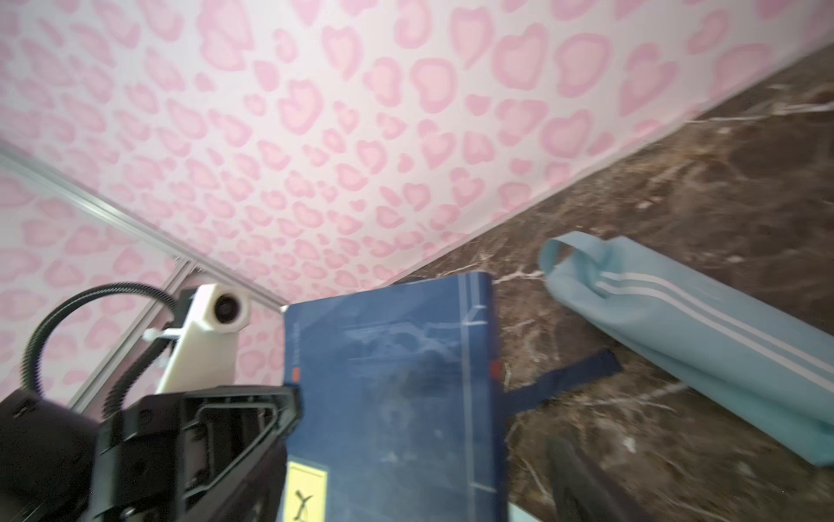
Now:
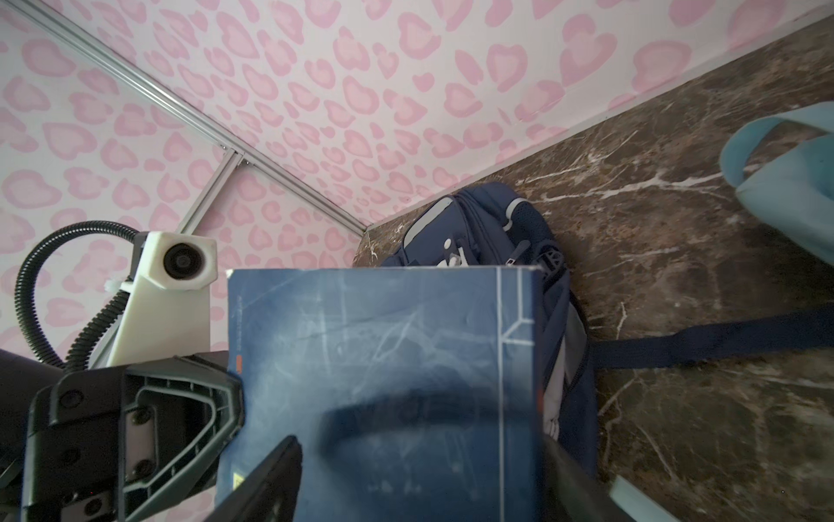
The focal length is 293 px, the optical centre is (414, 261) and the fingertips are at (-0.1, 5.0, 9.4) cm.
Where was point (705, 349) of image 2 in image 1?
[550, 388]
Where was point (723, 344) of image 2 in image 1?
[559, 384]
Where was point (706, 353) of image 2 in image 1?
[553, 390]
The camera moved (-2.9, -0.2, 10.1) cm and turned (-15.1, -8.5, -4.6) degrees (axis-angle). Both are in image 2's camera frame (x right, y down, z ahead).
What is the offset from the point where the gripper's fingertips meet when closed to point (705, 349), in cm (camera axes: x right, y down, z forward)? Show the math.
Match in image 1: (550, 388)
Lens distortion: small
Without the rotation = (550, 388) rotated by (15.1, 8.5, 4.6) degrees = (585, 322)
Disparity in x = 585 - 705 = -120 px
Pixels from centre = 585 - 414 = 171 px
Depth = (focal length * move right - pixels from centre * move ahead) / disparity = (293 * (-2.9) - 171 * 10.1) / (-120) = (-849.7 - 1727.1) / (-120) = -2576.8 / (-120) = 21.5 cm
Right of the camera ~ 21.5 cm
Down from the camera ~ 6.0 cm
Offset = (right, down, depth) - fingertips = (21.5, 6.0, 21.5) - (-0.1, 5.0, 9.4) = (21.6, 1.0, 12.1) cm
Between the fingers? no
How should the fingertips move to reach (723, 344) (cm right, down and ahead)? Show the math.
Match in image 1: (559, 384)
Lens distortion: small
Without the rotation = (559, 384) rotated by (15.1, 8.5, 4.6) degrees = (596, 319)
Disparity in x = 596 - 723 = -127 px
Pixels from centre = 596 - 414 = 182 px
Depth = (focal length * move right - pixels from centre * move ahead) / disparity = (293 * (-2.9) - 182 * 10.1) / (-127) = (-849.7 - 1838.2) / (-127) = -2687.9 / (-127) = 21.2 cm
Right of the camera ~ 22.5 cm
Down from the camera ~ 5.6 cm
Offset = (right, down, depth) - fingertips = (22.5, 5.6, 21.2) - (-0.1, 5.0, 9.4) = (22.6, 0.6, 11.8) cm
Between the fingers? no
